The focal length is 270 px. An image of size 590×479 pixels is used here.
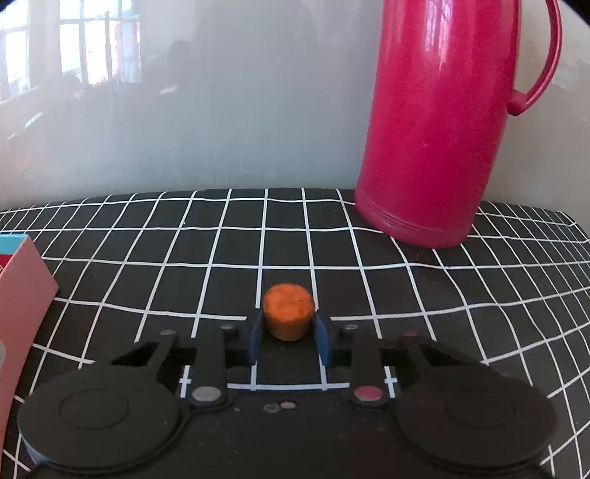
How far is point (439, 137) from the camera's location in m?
0.177

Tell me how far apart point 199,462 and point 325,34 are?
0.308 metres

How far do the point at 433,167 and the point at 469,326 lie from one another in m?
0.126

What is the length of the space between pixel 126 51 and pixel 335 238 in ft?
0.985

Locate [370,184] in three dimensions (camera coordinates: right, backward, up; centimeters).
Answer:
(7.6, -24.5, 6.2)

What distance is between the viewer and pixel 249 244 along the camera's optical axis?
0.225m

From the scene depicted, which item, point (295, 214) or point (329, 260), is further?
point (295, 214)

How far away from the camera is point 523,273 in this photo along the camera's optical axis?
20.4 centimetres

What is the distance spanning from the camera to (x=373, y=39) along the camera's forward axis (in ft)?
0.685

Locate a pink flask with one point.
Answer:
(439, 122)

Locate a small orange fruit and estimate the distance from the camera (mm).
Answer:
(288, 311), 149 mm

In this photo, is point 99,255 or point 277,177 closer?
point 99,255

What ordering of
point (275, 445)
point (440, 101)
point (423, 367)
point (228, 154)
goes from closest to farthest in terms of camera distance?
point (275, 445)
point (423, 367)
point (440, 101)
point (228, 154)

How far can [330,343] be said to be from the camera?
94 millimetres

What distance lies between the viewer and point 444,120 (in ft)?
0.548

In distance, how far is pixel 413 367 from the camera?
0.223 feet

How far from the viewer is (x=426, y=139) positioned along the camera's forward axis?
183 mm

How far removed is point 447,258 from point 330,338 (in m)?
0.179

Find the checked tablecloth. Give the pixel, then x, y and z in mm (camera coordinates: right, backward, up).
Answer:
(424,306), at (98, -179, -41)

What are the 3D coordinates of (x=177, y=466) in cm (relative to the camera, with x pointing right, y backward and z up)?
(-2.0, -3.4, -3.8)
